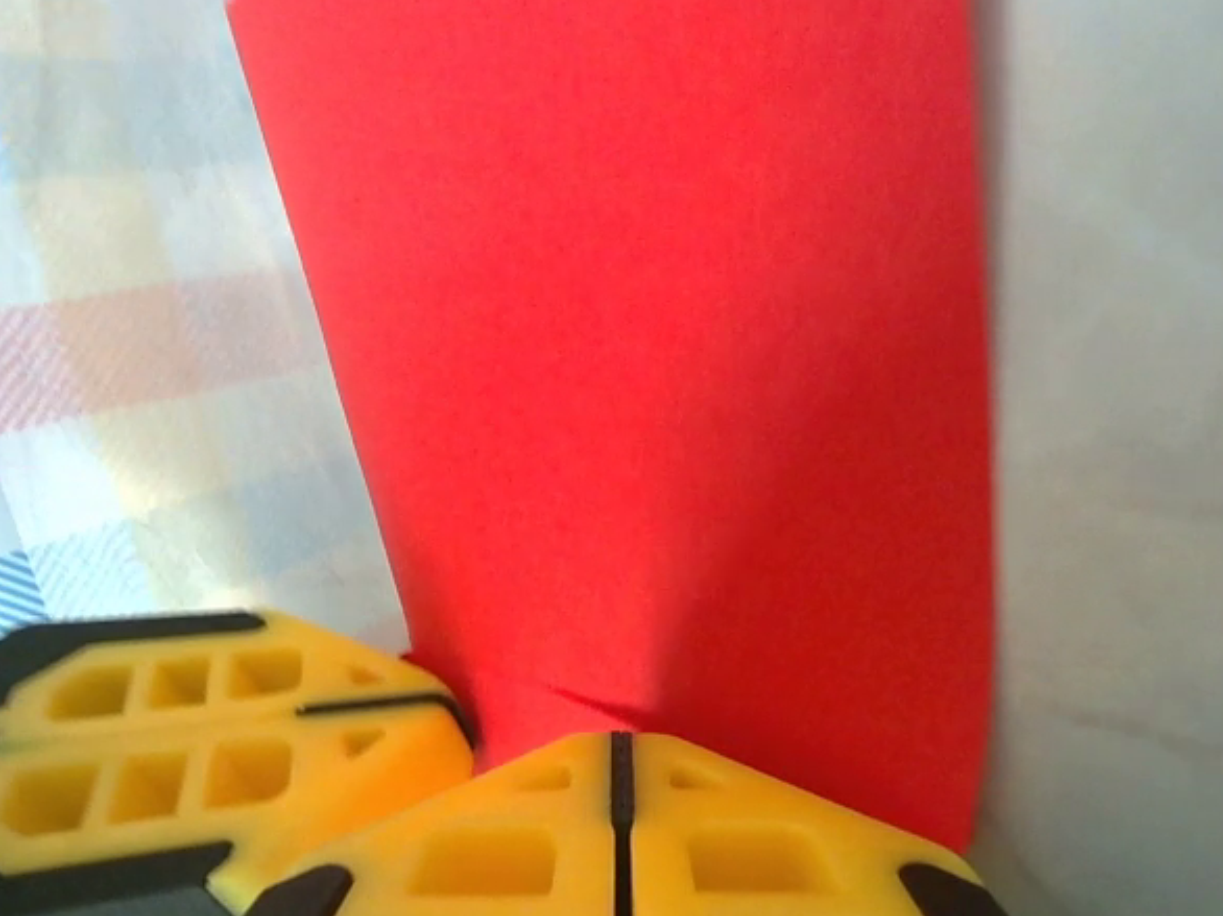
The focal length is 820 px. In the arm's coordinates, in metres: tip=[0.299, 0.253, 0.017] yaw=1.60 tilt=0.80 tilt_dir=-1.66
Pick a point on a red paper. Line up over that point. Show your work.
Red paper: pixel (635, 220)
Spot straight below the gripper: (665, 747)
Offset right in the image ≈ -0.003 m
Offset up in the image ≈ 0.060 m
Image right, in the arm's axes = (cos(yaw), sin(yaw)) = (cos(1.60), sin(1.60)) = (-0.029, 1.000)
Image up, in the arm's axes = (-sin(yaw), cos(yaw)) = (-1.000, -0.029)
Move = offset right × image right + offset up × image up = -0.003 × (-0.029, 1.000) + 0.060 × (-1.000, -0.029) = (-0.060, -0.005) m
Target = tip + move = (0.299, 0.253) + (-0.060, -0.005) = (0.239, 0.248) m
Distance to move = √((-0.060)² + (-0.005)²) = 0.060 m
Lined up before moving (within 0.02 m)? 0.060 ≥ 0.02, so no
